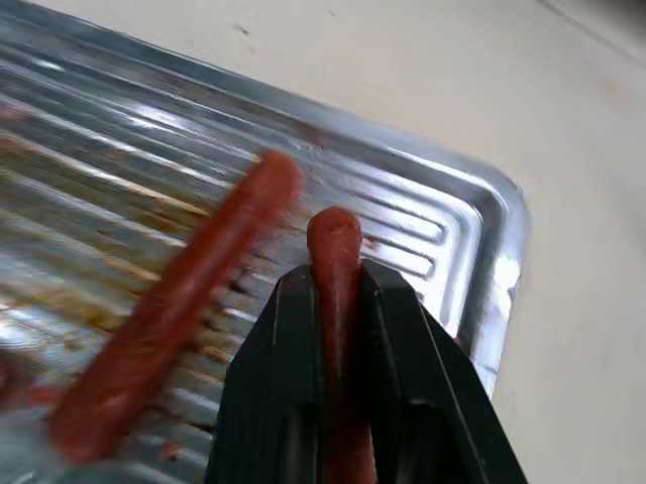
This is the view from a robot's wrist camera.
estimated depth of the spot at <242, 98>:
15 cm.
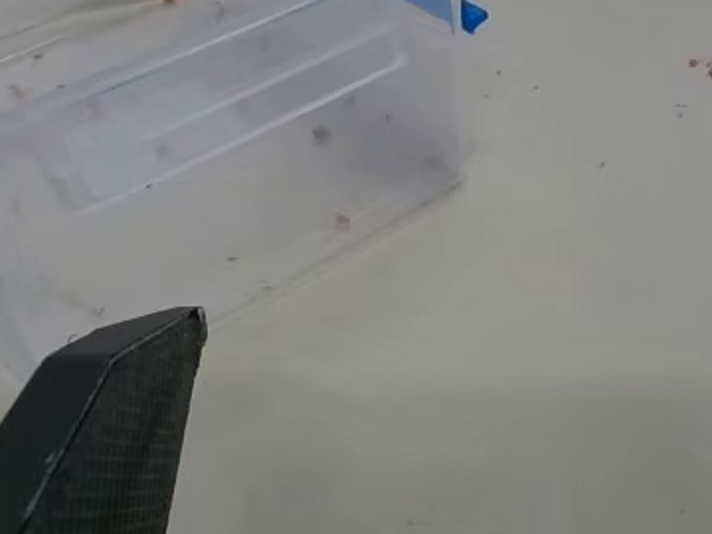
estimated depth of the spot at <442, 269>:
18 cm.
